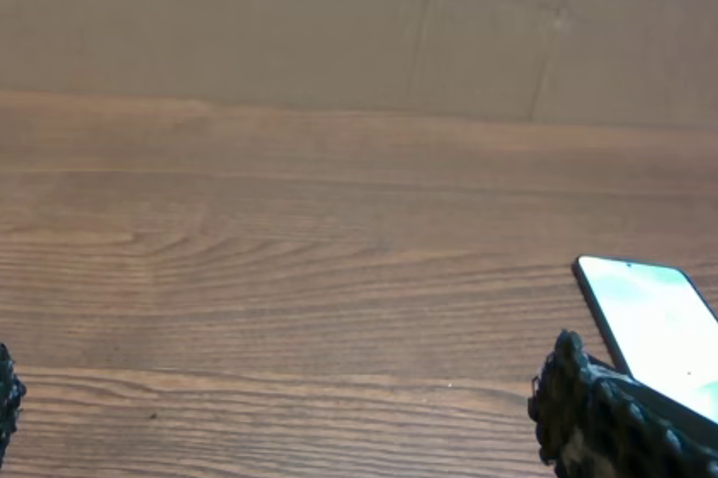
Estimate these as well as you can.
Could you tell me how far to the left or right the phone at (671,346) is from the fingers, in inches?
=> 9 right
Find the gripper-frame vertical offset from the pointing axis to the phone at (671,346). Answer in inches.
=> 6 down
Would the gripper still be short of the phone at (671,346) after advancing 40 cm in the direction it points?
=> No.
